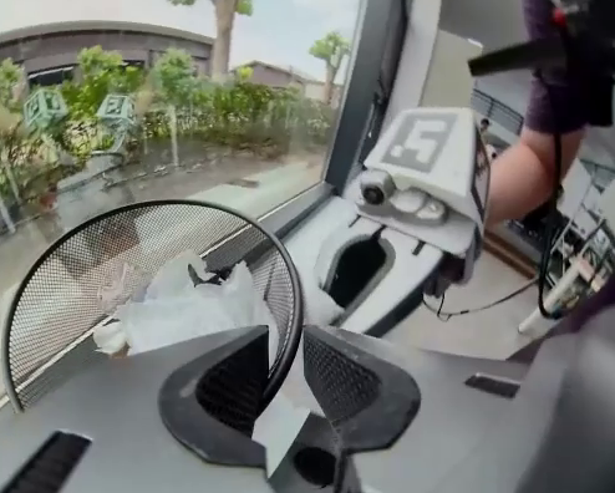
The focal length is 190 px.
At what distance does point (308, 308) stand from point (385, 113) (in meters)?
1.555

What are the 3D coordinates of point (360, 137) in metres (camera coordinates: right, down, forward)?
(0.221, -0.434, 0.684)

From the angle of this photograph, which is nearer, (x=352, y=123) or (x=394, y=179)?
(x=394, y=179)

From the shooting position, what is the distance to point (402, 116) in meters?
0.134

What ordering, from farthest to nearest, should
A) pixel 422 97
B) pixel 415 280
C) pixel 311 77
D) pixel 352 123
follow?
pixel 422 97
pixel 352 123
pixel 311 77
pixel 415 280

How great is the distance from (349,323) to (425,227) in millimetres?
83

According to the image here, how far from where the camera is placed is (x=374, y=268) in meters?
0.163

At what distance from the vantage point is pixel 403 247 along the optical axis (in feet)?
0.417

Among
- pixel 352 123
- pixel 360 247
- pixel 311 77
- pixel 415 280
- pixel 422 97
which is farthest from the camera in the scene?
pixel 422 97

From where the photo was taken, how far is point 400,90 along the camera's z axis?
1.036 m

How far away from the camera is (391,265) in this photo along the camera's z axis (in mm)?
125

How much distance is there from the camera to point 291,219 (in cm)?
55.7

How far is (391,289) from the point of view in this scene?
0.117 m

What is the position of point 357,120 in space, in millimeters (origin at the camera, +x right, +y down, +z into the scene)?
(208, -490, 645)

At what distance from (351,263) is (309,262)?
0.341 metres

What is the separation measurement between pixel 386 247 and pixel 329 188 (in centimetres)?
68.0

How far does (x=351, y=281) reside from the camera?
0.173 meters

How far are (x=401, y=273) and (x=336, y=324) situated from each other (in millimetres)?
54

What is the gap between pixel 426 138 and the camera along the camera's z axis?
111 millimetres

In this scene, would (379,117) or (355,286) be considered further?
(379,117)

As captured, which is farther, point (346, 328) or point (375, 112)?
point (375, 112)

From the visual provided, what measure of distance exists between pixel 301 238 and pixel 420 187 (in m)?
0.464

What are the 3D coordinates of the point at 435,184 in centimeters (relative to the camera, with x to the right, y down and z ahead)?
(7.8, -3.6, 10.1)
